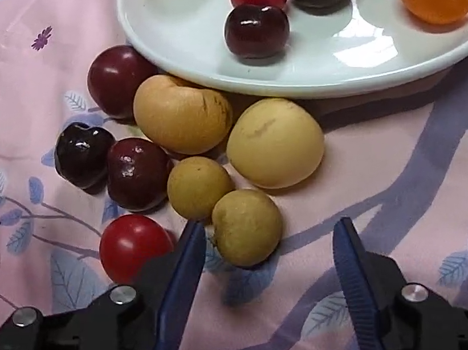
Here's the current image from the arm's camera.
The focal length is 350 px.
Which way, right or left in the image, would the red tomato @ [133, 238] be shoved if the tan round fruit @ [276, 145] were pushed straight into it? -> left
Suppose the picture is mirrored left-to-right. Is the tan round fruit @ [276, 145] then to the right or left of the red tomato @ [133, 238]? -> left
